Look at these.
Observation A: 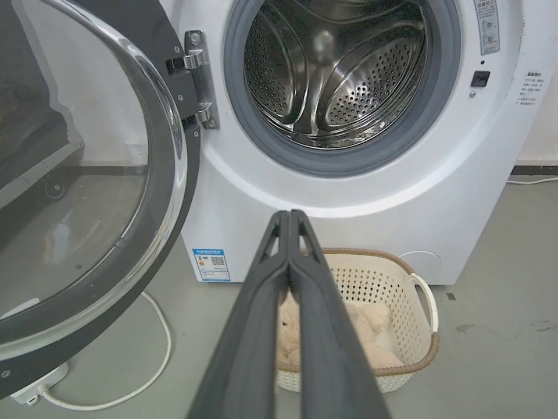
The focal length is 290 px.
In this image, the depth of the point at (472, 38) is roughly 35.3 cm.
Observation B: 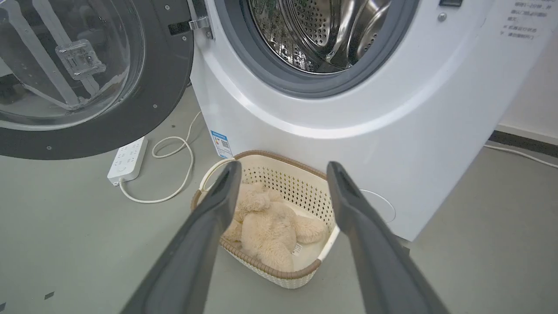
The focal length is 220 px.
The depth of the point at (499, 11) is 19.6 cm.
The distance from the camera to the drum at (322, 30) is 66.4 cm.
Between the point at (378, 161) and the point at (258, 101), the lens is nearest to the point at (378, 161).
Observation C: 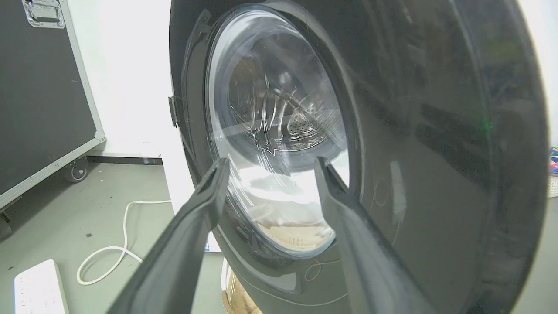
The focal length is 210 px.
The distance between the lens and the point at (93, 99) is 97.6 cm.
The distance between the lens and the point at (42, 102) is 75.1 cm.
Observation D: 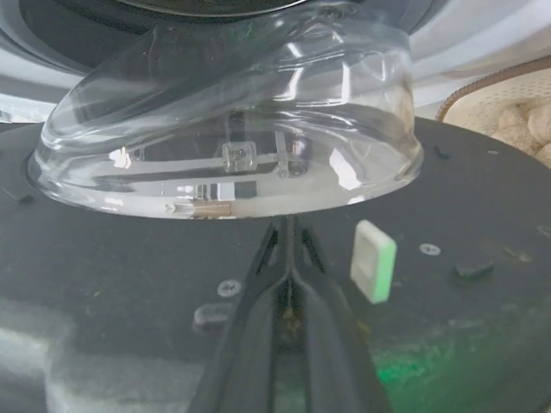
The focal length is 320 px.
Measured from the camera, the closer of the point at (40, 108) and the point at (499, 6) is the point at (499, 6).
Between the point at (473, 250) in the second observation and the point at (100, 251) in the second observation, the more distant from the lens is the point at (100, 251) in the second observation.
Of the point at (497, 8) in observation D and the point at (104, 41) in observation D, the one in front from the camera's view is the point at (497, 8) in observation D.
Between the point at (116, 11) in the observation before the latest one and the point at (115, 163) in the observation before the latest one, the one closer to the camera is the point at (116, 11) in the observation before the latest one.
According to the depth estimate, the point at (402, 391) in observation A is 50.4 cm from the camera.
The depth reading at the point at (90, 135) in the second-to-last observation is 99.0 cm.
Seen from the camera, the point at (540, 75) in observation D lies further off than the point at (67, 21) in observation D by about 6.3 cm.
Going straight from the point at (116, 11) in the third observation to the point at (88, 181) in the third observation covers 78.5 cm.
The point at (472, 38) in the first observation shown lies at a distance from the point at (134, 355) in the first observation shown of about 81.0 cm.
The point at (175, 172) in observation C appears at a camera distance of 50.9 cm.
